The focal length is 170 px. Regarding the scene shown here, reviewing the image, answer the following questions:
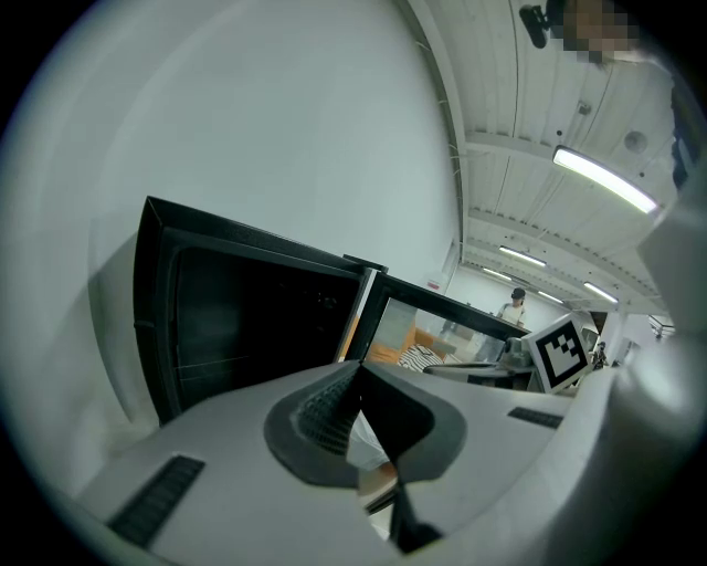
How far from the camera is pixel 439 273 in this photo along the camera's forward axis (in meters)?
2.34

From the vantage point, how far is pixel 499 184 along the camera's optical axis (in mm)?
1746

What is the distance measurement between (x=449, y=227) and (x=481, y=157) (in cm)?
130.5

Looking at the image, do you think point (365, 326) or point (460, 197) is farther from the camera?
point (460, 197)

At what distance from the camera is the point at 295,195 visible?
1.705 ft

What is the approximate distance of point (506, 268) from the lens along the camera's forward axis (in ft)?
12.73

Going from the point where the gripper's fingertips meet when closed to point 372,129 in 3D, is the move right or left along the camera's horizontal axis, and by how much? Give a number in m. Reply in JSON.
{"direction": "right", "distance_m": 0.068}

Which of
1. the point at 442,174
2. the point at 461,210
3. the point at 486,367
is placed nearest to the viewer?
the point at 486,367

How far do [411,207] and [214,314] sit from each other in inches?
54.14

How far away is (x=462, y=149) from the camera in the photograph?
145.9 cm

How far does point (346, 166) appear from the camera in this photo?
0.64 meters

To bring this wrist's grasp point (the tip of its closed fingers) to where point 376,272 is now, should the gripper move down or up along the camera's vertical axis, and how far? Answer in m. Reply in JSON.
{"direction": "up", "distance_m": 0.067}

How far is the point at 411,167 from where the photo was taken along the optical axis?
1.04 meters

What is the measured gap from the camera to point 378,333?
37.5cm

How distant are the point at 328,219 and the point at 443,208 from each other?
196.6 cm

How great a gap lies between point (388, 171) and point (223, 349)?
1.12 meters

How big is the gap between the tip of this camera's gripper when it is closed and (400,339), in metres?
0.28

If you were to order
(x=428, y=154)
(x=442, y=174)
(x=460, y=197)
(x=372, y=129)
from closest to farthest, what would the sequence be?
(x=372, y=129)
(x=428, y=154)
(x=442, y=174)
(x=460, y=197)

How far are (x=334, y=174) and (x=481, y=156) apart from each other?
6.897 feet

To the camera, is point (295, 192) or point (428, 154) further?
point (428, 154)

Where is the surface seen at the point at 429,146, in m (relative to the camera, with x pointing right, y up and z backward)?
(0.616, 1.132, -1.147)

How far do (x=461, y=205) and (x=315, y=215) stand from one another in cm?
314.1

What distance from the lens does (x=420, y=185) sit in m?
1.24

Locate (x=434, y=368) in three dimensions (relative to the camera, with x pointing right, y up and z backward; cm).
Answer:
(9.9, -11.6, -18.9)

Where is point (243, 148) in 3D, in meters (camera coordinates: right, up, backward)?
(-0.309, 0.355, -0.335)

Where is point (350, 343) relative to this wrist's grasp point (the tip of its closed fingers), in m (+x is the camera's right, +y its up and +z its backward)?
(-0.023, -0.097, -0.264)

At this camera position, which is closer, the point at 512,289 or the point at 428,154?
the point at 428,154
